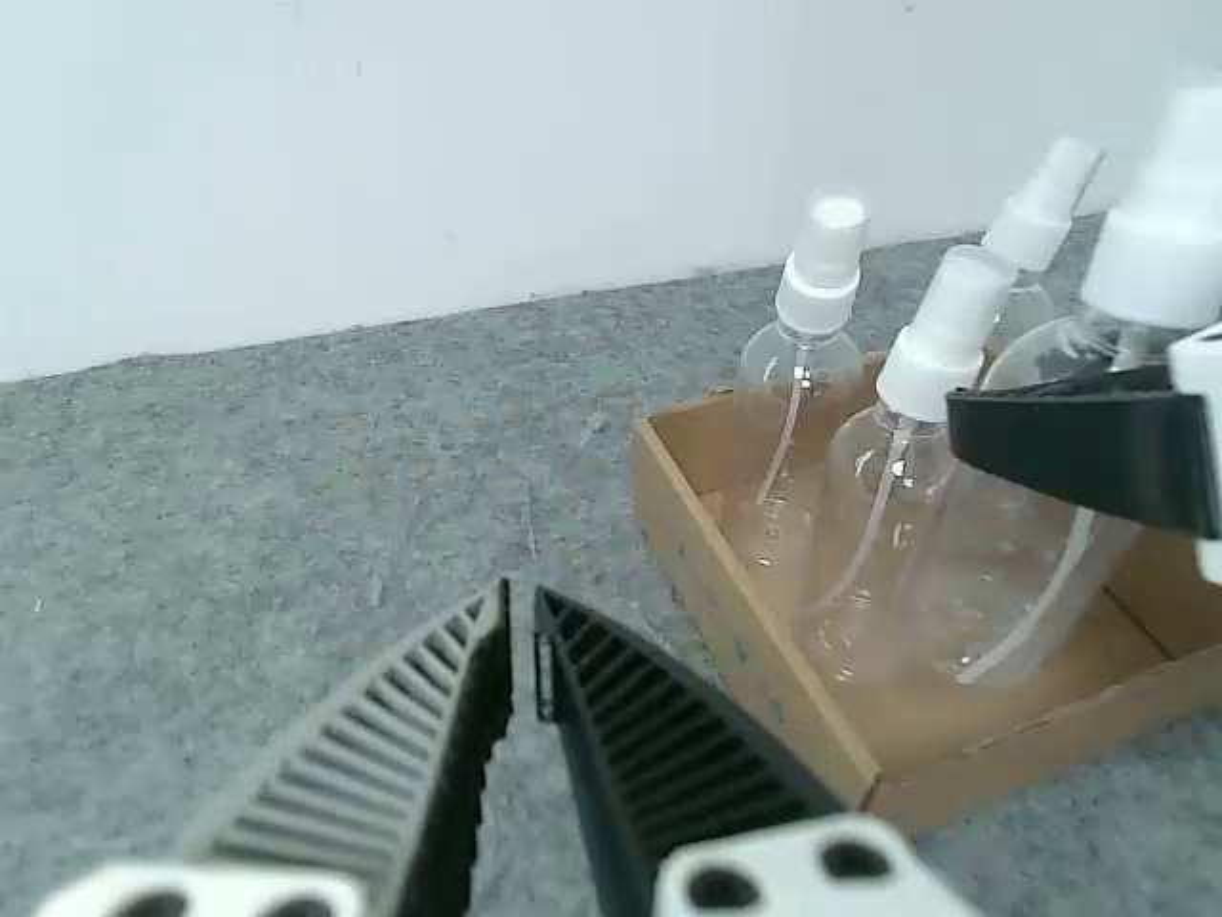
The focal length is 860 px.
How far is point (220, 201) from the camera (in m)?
0.39
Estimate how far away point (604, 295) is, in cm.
46.5
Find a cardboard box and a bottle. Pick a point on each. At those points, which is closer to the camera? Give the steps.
Cardboard box: pixel (1165, 625), depth ≈ 30.1 cm
Bottle: pixel (888, 457), depth ≈ 23.3 cm
Comparison: 23.3 < 30.1
Closer: bottle
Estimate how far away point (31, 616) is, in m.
0.31
